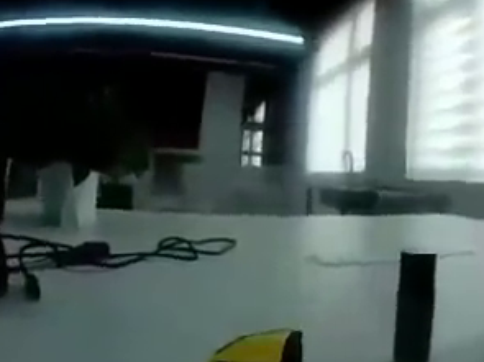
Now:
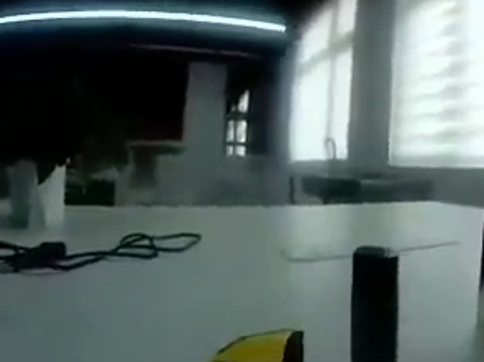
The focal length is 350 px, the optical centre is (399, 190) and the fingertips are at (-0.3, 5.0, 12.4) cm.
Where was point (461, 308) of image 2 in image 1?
[476, 314]
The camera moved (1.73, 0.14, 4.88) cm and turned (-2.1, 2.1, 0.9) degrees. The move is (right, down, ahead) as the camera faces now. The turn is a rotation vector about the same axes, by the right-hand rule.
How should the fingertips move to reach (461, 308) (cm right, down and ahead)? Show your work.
In image 1: (476, 314)
Lens distortion: too large to triangulate
Depth ≈ 31.4 cm
Right of the camera ≈ 5.9 cm
Down from the camera ≈ 11.3 cm
Offset = (right, down, depth) - fingertips = (5.9, 11.3, 31.4) - (-0.3, 5.0, 12.4) = (6.2, 6.3, 19.0) cm
Would the fingertips close on that exact spot? no
